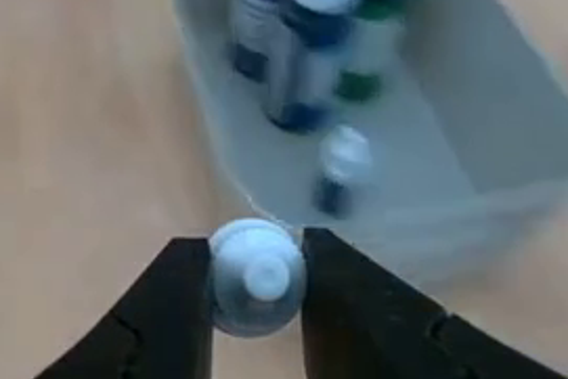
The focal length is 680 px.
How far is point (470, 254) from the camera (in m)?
0.27
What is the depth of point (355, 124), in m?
0.35
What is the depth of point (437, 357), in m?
0.07
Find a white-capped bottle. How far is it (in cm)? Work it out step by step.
Location: (252, 275)
Edge pixels: (257, 218), (257, 336)
Size in the image = 336 − 218 = 118 px
Actual size ≈ 1.8 cm
Distance from the camera = focal length × actual size ÷ size in the image = 680 × 1.8 ÷ 118 = 10.4 cm
